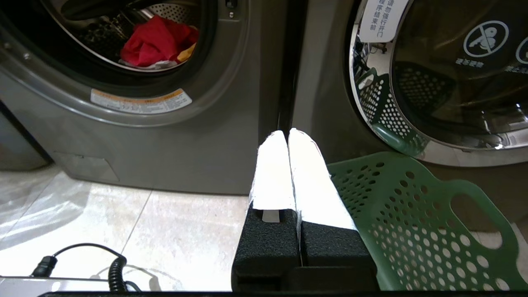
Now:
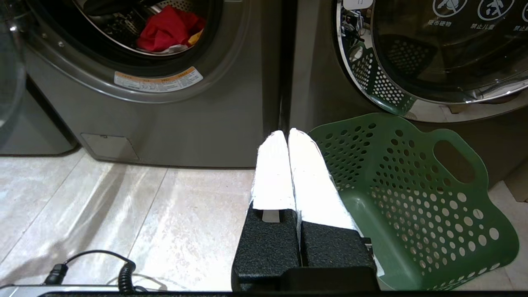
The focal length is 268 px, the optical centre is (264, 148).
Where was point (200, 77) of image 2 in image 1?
[189, 101]
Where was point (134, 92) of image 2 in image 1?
[112, 112]
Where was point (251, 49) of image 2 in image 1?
[248, 76]
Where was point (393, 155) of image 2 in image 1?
[401, 197]
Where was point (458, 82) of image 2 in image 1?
[480, 124]
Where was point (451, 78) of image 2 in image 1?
[474, 120]
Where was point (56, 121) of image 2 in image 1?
[27, 135]
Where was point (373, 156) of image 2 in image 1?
[378, 195]
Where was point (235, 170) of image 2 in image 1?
[226, 197]
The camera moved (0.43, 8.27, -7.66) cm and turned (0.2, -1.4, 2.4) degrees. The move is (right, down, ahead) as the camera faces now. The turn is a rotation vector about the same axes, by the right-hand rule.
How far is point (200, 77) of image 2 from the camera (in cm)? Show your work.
In image 1: (189, 101)
Lens distortion: small
Without the rotation = (189, 101) rotated by (-0.2, 1.4, -2.4) degrees = (194, 105)
Shift in y = 105 - 77 = 28 px
Pixels from centre = 105 - 148 = -43 px
Depth = (focal length * move down - pixels from centre * move ahead) / shift = (268 * 8.27 - (-43) * (-7.66)) / 28 = (2216.36 - 329.38) / 28 = 1886.98 / 28 = 67.4 cm
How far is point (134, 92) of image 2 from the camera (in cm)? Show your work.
In image 1: (112, 112)
Lens distortion: small
Without the rotation = (112, 112) rotated by (-0.2, 1.4, -2.4) degrees = (119, 120)
Shift in y = 120 - 92 = 28 px
Pixels from centre = 120 - 148 = -28 px
Depth = (focal length * move down - pixels from centre * move ahead) / shift = (268 * 8.27 - (-28) * (-7.66)) / 28 = (2216.36 - 214.48) / 28 = 2001.88 / 28 = 71.5 cm
